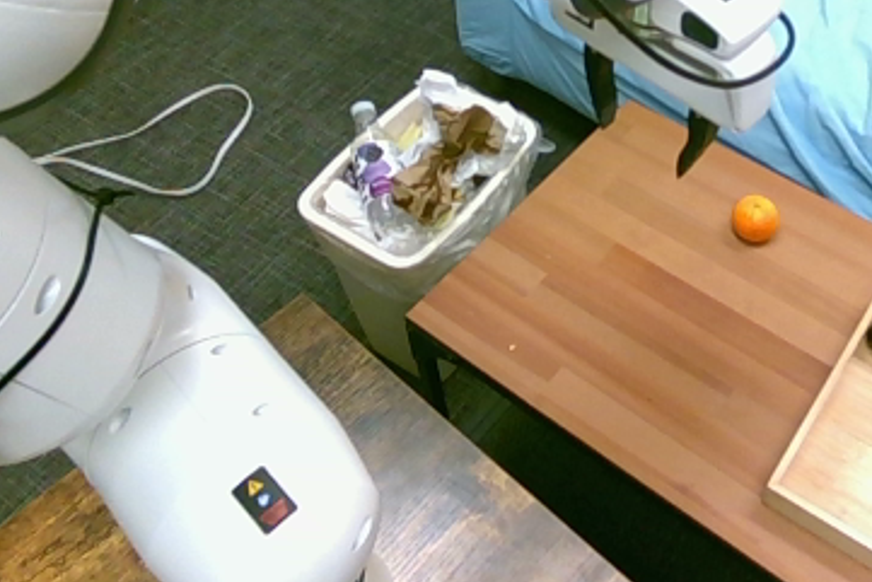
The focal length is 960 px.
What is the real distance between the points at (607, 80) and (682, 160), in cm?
9.4
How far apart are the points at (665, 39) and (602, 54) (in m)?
0.09
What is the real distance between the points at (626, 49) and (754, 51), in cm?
11.9
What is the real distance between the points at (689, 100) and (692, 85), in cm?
2.5
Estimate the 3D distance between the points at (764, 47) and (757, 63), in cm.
1.4
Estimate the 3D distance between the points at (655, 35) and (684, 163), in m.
0.13
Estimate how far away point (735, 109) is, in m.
0.72
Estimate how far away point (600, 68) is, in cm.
82.6
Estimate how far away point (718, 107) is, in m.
0.73
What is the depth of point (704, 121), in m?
0.77
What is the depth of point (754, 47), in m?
0.69
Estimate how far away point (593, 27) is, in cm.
78.9
